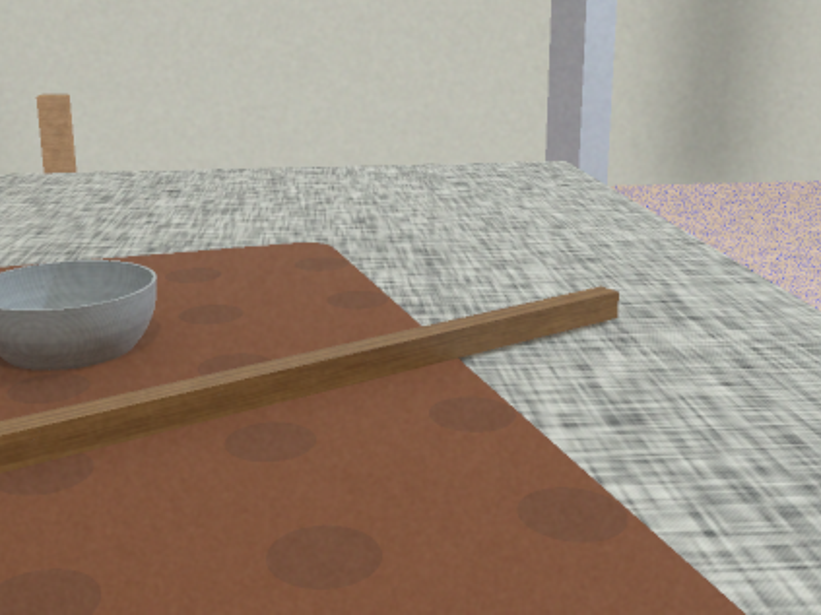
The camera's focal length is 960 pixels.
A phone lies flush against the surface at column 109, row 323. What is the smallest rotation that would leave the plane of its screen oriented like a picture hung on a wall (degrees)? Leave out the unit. 10
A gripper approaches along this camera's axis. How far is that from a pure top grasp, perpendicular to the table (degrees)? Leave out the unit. 72
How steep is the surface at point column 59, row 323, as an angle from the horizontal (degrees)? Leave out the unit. 85
